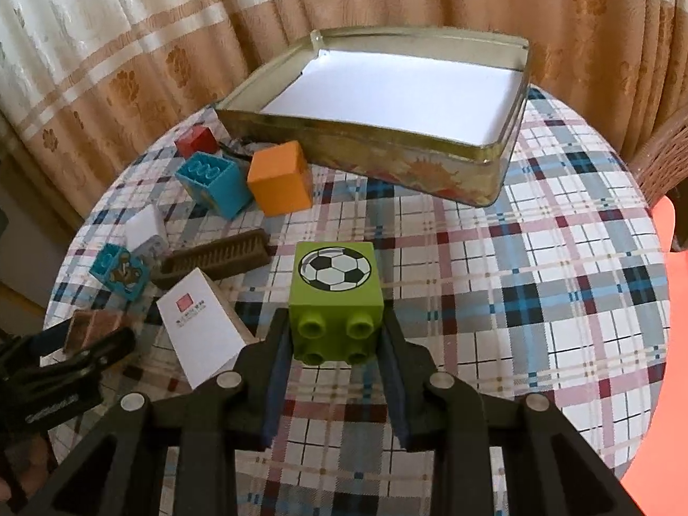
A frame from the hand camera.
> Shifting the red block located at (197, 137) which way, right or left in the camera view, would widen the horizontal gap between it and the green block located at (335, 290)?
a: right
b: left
b
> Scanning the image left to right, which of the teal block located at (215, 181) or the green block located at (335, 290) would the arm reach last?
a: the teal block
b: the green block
b
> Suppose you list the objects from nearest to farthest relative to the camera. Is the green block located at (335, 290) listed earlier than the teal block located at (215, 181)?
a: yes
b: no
a
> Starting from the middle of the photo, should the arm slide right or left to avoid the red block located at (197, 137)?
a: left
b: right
b
